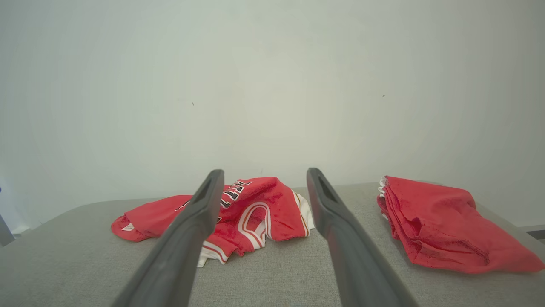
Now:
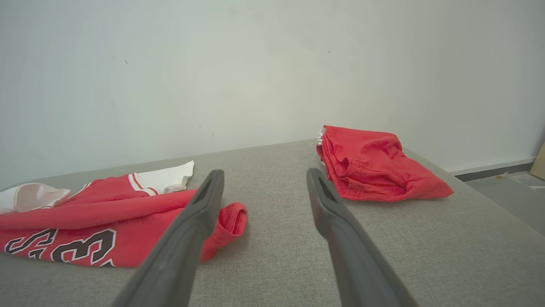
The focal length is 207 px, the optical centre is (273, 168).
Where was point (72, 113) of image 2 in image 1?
[144, 146]
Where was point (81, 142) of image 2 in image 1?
[147, 171]
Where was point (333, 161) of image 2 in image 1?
[399, 218]
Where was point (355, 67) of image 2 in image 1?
[412, 112]
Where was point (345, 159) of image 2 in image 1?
[415, 219]
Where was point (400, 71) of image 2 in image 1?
[463, 116]
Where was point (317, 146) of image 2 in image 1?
[378, 198]
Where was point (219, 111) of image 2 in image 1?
[271, 150]
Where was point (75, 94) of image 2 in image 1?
[149, 130]
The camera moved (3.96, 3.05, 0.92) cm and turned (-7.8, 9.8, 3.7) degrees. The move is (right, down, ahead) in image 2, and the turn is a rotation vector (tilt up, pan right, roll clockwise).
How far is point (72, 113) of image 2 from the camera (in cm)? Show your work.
Same point in image 1: (144, 146)
Lens distortion: too large to triangulate
Depth by eye ~ 60.0 cm
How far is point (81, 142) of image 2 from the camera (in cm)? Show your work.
Same point in image 1: (147, 171)
Lens distortion: too large to triangulate
Depth by eye ~ 63.8 cm
